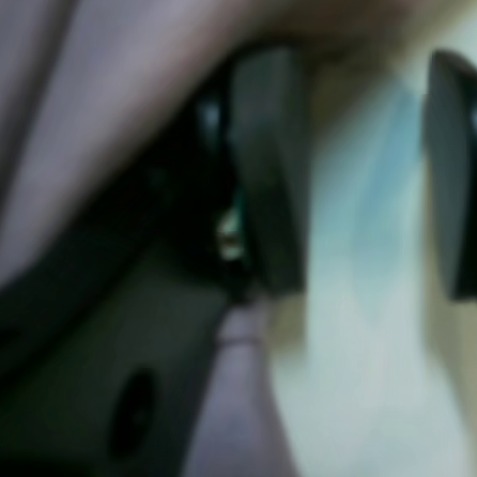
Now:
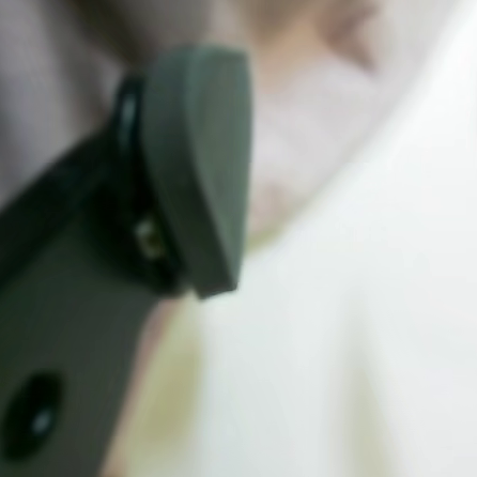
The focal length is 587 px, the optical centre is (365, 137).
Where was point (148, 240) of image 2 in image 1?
on the gripper
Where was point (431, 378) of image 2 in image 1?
out of view
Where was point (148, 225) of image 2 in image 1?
on the gripper
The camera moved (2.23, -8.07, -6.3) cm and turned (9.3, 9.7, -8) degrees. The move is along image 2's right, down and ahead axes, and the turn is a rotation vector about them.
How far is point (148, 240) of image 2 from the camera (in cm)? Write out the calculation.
In image 1: it moves with the camera, so can't triangulate
Estimated depth: about 8.9 cm
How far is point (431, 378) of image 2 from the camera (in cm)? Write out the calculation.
In image 1: out of view, so can't triangulate
Estimated depth: about 19.0 cm
